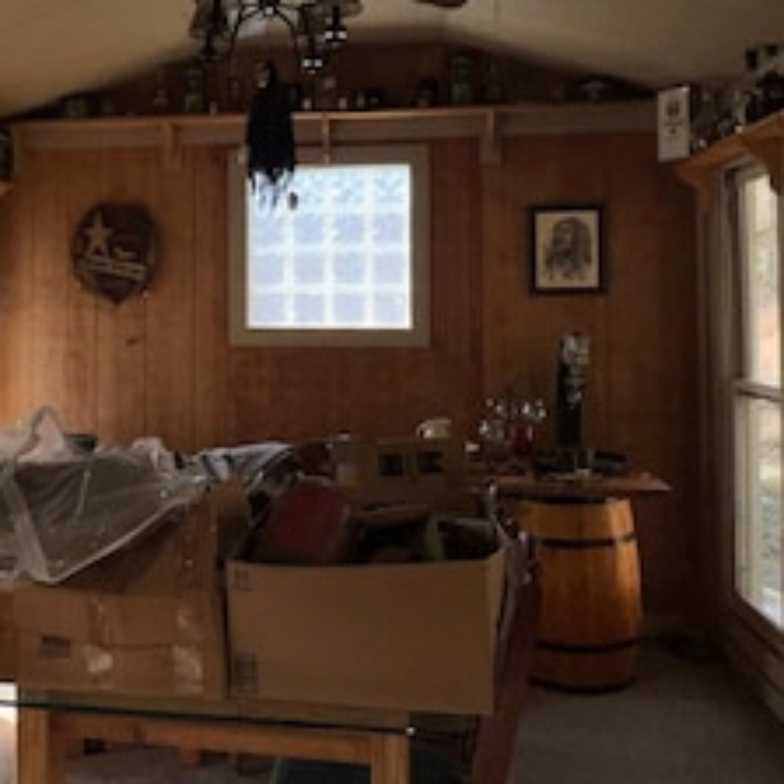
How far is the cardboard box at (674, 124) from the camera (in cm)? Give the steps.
Edge pixels: (673, 86), (674, 163)
Physical size ~ 32.5 cm
Size in the image = sqrt((674 - 673)**2 + (163 - 86)**2) = 77 px
Focal length ~ 950 px
Depth = focal length * physical size / size in the image = 950 * 32.5 / 77 = 401.0 cm
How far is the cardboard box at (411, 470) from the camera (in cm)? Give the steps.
Edge pixels: (329, 473), (473, 474)
Physical size ~ 32.7 cm
Size in the image = sqrt((473 - 329)**2 + (474 - 473)**2) = 144 px
Depth = focal length * physical size / size in the image = 950 * 32.7 / 144 = 215.7 cm
